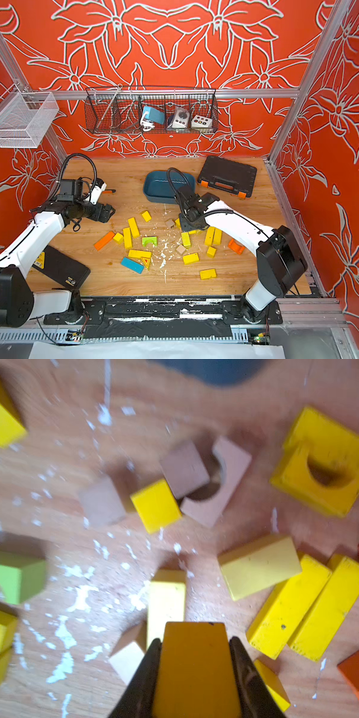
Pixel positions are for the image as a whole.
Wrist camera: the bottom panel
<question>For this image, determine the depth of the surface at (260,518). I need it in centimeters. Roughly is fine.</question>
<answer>~18 centimeters</answer>
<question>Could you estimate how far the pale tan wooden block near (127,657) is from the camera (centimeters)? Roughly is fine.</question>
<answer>~18 centimeters</answer>
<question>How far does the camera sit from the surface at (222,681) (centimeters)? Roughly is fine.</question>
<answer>~7 centimeters</answer>
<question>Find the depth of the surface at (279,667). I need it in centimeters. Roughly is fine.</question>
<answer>~20 centimeters</answer>
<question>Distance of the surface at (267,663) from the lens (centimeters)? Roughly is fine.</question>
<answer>~20 centimeters</answer>
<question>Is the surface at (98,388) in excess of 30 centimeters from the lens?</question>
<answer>No</answer>
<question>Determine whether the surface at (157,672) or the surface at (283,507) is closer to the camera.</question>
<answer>The surface at (157,672)</answer>
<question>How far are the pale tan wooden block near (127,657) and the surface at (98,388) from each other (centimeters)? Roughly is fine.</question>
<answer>~22 centimeters</answer>
